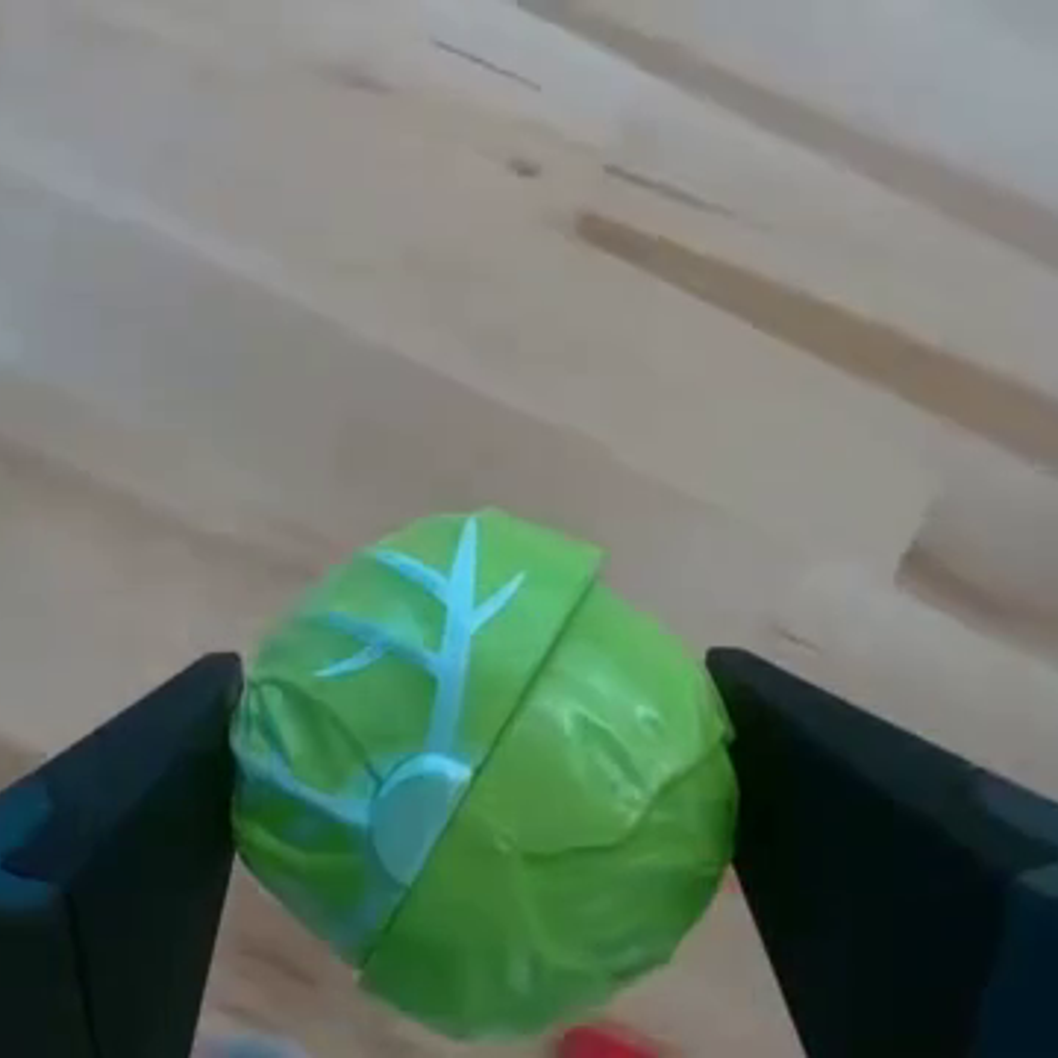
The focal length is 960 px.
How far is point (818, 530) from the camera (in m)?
0.252
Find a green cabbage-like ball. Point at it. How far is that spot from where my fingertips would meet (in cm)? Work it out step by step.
Where the fingertips would meet: at (484, 693), depth ≈ 10.9 cm
Green cabbage-like ball: at (483, 806), depth ≈ 8.4 cm
Forward = object depth - fingertip depth = 8.4 - 10.9 = -2.5 cm
Right of the fingertips ≈ -0.2 cm
Down from the fingertips ≈ 0.6 cm
Straight-line distance = sqrt(forward^2 + right^2 + down^2) = sqrt((-2.5)^2 + (-0.2)^2 + 0.6^2) = 2.6 cm
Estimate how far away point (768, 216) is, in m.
0.247
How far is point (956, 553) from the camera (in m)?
0.255
